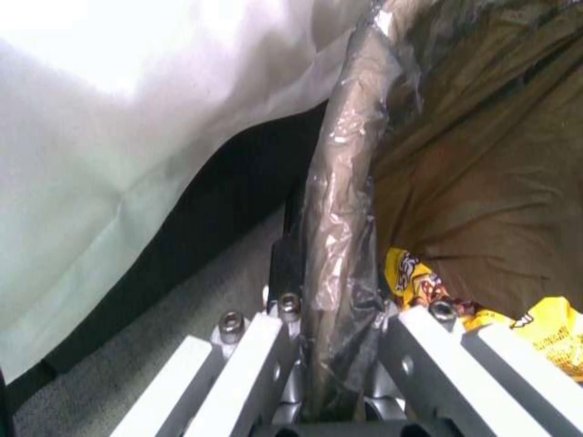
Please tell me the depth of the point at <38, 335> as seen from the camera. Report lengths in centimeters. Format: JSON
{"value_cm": 10}
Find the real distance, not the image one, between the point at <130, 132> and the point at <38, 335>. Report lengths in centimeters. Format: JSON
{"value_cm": 6}
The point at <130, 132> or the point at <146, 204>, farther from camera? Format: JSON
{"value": "point at <146, 204>"}
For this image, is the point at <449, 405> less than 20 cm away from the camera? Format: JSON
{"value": true}
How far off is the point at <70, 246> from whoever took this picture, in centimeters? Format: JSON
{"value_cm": 10}
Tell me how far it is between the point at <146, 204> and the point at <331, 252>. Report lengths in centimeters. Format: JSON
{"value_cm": 7}
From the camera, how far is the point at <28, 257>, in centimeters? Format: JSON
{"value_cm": 8}
